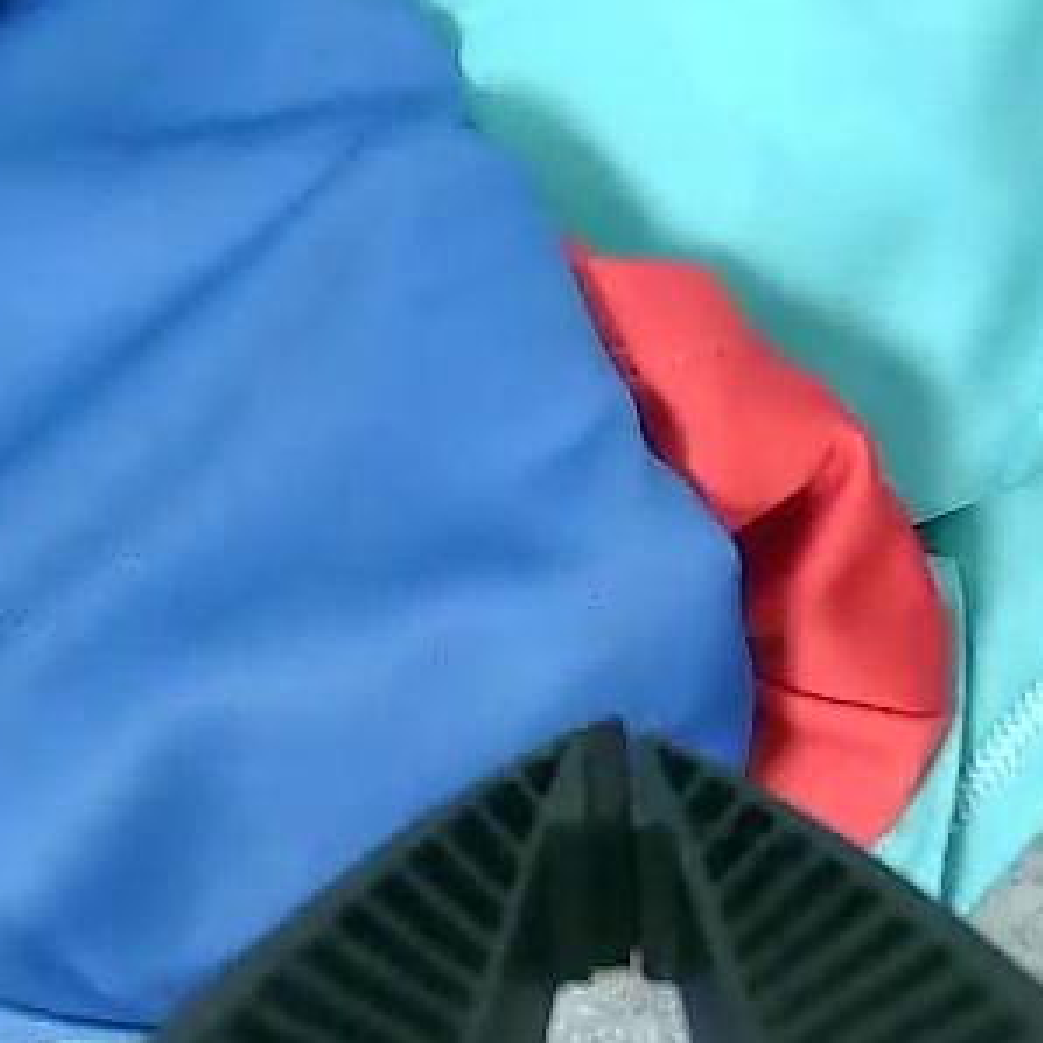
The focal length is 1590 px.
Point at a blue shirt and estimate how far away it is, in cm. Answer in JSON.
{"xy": [103, 432], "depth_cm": 19.8}
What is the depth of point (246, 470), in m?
0.196
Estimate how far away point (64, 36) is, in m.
0.219
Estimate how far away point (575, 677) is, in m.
0.187
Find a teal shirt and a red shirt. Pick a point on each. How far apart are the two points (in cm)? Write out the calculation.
Teal shirt: at (1009, 117), depth: about 22.3 cm
Red shirt: at (817, 582), depth: about 20.2 cm
Gap across the image: about 7.0 cm
Depth gap = 22.3 - 20.2 = 2.1 cm
Total distance = sqrt(gap across the image^2 + depth gap^2) = sqrt(7.0^2 + 2.1^2) = 7.3 cm
